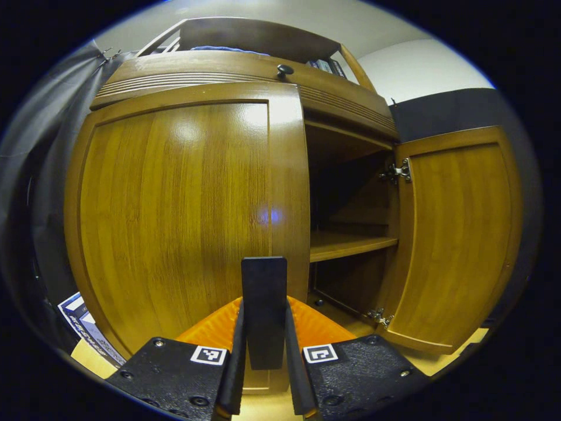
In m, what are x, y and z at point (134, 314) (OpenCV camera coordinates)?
(-0.144, 0.121, 0.116)

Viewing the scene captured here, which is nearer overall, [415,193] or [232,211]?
[232,211]

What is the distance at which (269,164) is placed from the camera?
15.0cm

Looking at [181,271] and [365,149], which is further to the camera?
[365,149]

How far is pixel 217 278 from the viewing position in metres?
0.14

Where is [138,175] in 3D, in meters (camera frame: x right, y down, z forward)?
(-0.125, -0.036, 0.128)

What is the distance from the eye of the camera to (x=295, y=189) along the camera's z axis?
15.3cm

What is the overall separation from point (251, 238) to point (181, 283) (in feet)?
0.27

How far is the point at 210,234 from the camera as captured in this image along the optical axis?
14.3 centimetres

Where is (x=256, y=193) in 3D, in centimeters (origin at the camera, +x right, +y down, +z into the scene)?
(-1.9, -1.6, 14.9)

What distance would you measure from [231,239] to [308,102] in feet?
0.75

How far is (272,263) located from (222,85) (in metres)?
0.19

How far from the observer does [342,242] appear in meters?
0.34

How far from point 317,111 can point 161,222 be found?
0.822 ft

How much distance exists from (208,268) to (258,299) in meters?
0.06

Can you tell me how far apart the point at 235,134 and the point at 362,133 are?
0.24 metres

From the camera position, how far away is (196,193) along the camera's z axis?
0.14 metres

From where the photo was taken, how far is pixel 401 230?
0.31 metres

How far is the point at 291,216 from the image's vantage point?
0.15m

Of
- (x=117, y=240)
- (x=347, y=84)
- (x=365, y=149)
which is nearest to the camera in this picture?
(x=117, y=240)

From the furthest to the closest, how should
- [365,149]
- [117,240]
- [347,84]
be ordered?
1. [365,149]
2. [347,84]
3. [117,240]

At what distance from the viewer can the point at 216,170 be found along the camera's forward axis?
14.3 cm

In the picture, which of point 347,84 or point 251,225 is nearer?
point 251,225
